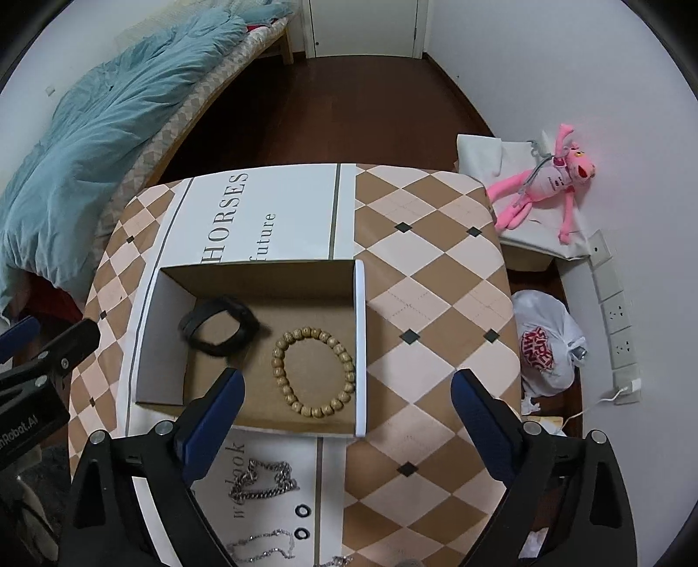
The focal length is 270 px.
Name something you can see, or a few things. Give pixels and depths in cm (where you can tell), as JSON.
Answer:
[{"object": "pink plush toy", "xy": [545, 183], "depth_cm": 52.8}, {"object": "finer chain", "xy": [261, 543]}, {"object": "wooden bead bracelet", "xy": [313, 370]}, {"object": "heavy silver chain", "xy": [261, 479]}, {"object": "printed table cover", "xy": [419, 278], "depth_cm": 25.8}, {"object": "cardboard box", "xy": [360, 349], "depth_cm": 16.3}]

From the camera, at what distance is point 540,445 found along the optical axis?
55 mm

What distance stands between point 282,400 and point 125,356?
0.681 feet

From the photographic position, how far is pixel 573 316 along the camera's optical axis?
57.6cm

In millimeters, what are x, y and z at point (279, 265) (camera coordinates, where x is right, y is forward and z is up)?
(-50, 195, 23)

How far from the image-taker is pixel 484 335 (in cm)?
23.3

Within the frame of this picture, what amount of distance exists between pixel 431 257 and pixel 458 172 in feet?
2.059

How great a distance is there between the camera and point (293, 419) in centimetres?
21.1

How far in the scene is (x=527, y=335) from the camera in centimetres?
52.7

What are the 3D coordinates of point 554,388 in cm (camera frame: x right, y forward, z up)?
(52.7, 50.5, -23.4)

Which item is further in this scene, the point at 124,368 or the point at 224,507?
the point at 124,368

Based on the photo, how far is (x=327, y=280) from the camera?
21.4 cm

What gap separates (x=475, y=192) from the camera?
30.2 centimetres

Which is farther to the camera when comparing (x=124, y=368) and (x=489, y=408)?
(x=124, y=368)

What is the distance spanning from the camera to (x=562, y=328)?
0.501m

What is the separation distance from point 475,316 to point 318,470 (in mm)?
202

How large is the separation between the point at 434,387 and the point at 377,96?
4.990 ft

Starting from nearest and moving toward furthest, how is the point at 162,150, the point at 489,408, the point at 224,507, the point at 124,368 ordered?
the point at 489,408 < the point at 224,507 < the point at 124,368 < the point at 162,150
